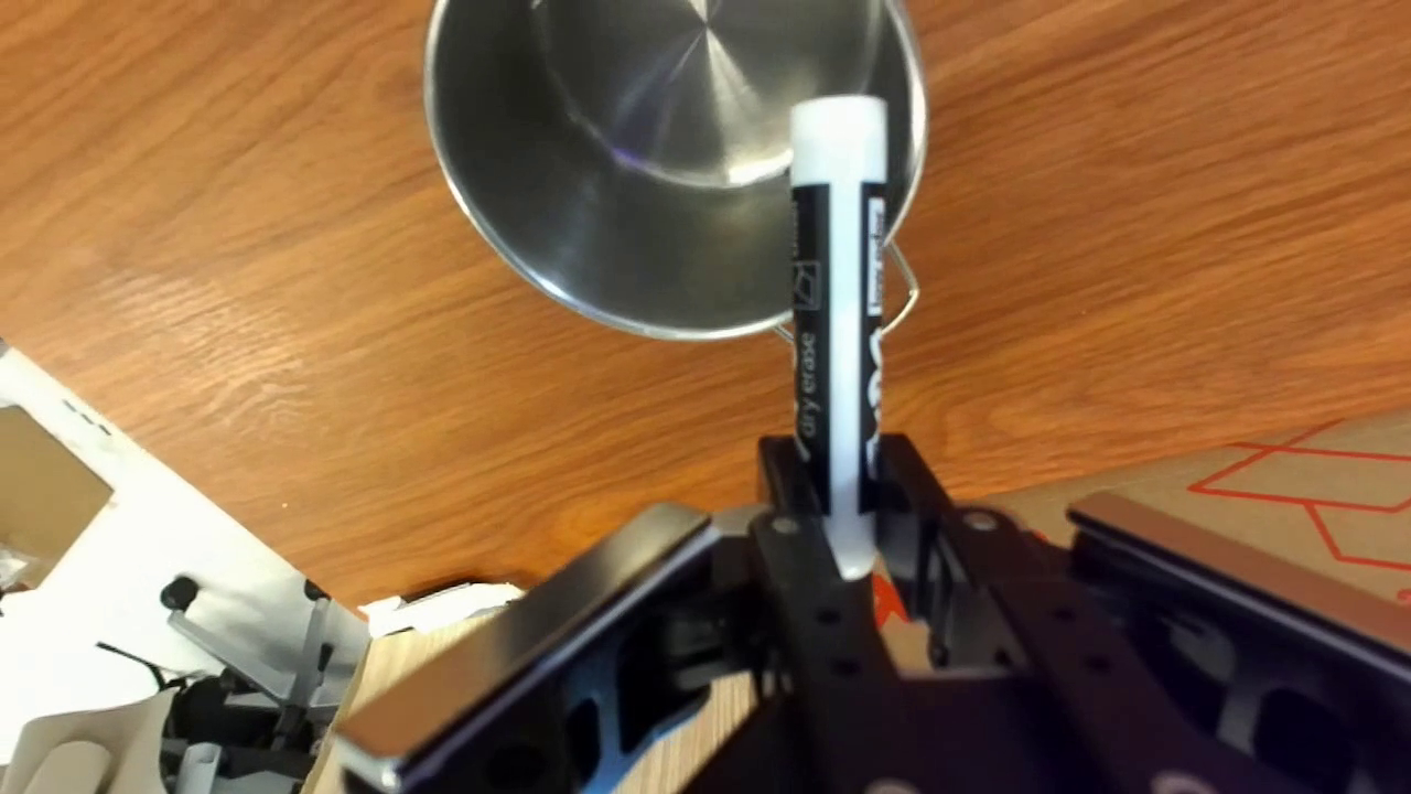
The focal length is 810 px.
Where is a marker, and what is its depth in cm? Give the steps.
Location: (841, 298)
Endpoints: (796, 338), (880, 338)
Size in the image = 880 − 796 = 84 px
Real size ≈ 1.6 cm
Depth = focal length × real size ÷ size in the image = 810 × 1.6 ÷ 84 = 15.4 cm
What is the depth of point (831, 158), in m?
0.144
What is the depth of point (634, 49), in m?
0.212
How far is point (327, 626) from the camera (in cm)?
189.2
